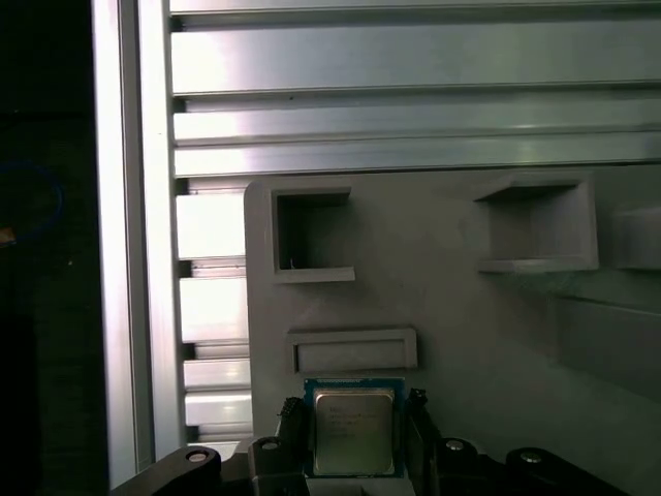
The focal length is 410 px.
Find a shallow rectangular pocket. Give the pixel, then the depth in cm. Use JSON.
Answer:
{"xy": [353, 351], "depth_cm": 18.3}

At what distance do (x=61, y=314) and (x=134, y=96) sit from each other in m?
1.05

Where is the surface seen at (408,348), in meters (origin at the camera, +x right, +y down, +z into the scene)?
(0.035, 0.042, 0.182)

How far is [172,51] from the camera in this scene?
199 mm

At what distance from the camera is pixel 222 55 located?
7.84 inches

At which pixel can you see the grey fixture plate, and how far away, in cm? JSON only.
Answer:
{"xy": [465, 311], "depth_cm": 19.3}

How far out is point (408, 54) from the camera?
0.20 m

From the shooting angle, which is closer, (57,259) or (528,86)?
(528,86)

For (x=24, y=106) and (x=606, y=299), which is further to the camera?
(x=24, y=106)

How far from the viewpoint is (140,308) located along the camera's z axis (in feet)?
0.66

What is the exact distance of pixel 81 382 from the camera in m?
1.04

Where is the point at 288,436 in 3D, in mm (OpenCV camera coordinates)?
(-12, 56, 125)

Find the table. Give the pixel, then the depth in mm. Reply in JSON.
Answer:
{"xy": [413, 104], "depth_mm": 202}

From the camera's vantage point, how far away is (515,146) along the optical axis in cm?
20.1

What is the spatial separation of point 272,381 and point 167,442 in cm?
6.2

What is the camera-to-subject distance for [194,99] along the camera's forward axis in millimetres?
201

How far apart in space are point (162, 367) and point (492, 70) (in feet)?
0.72

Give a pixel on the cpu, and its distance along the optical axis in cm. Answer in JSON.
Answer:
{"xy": [353, 434], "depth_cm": 15.0}

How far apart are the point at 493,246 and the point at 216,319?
0.450ft

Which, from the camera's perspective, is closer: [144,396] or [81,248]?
[144,396]

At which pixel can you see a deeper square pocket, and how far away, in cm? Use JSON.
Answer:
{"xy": [313, 236], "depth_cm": 19.3}

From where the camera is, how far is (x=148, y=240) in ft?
0.65
